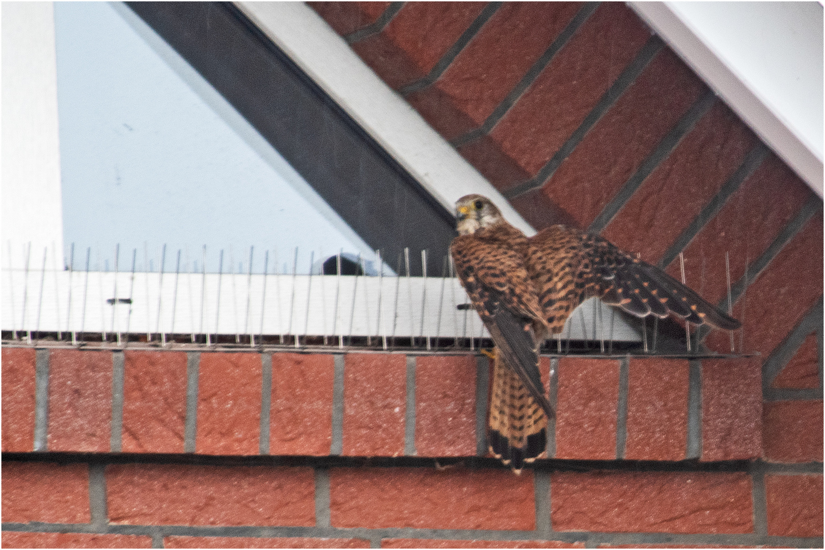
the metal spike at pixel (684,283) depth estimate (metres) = 1.30
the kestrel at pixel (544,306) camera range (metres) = 1.22
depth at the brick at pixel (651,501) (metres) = 1.28
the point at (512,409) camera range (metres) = 1.19
